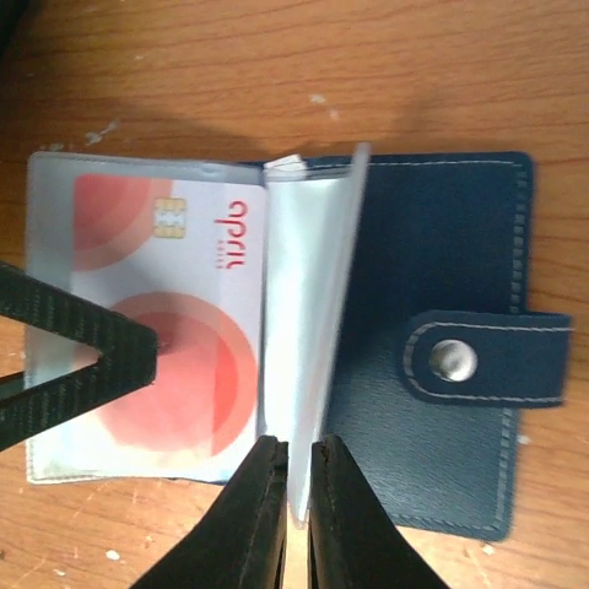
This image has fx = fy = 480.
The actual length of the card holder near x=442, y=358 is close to 10.6 cm.
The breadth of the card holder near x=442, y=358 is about 5.7 cm.
